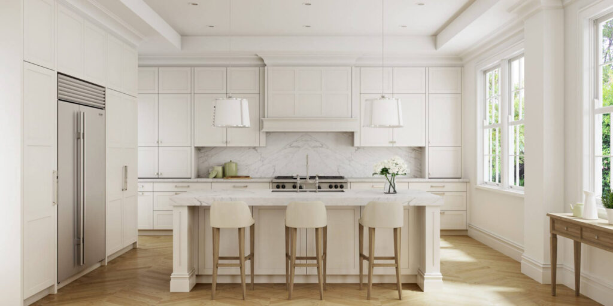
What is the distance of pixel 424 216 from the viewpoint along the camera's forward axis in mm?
3818

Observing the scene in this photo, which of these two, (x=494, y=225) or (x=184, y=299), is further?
(x=494, y=225)

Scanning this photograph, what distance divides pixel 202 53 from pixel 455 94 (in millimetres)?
4111

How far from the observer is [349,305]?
341 cm

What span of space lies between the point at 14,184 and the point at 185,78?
354cm

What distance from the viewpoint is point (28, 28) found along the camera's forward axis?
327cm

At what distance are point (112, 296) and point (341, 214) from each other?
228 cm

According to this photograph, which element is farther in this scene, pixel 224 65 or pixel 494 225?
pixel 224 65

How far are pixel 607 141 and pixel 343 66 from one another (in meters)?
3.70

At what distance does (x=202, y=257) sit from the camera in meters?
3.97

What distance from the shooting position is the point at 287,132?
21.8 feet

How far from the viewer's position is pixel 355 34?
5.95 metres

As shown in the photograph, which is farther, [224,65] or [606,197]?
[224,65]

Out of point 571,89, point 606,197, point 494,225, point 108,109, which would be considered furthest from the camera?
point 494,225

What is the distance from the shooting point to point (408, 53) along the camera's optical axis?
615 centimetres

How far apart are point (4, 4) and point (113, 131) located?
184 cm

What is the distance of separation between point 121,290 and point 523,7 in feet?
16.2

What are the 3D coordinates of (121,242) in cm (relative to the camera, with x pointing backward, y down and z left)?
(-499, 115, 235)

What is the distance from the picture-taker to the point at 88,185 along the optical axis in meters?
4.18

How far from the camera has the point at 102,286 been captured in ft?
12.8

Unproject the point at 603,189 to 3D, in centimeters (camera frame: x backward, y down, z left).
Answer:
(-351, 33, -265)

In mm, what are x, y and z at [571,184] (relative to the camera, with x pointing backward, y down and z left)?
(-3768, 302, -2541)

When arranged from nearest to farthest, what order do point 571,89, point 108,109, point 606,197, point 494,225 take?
point 606,197, point 571,89, point 108,109, point 494,225
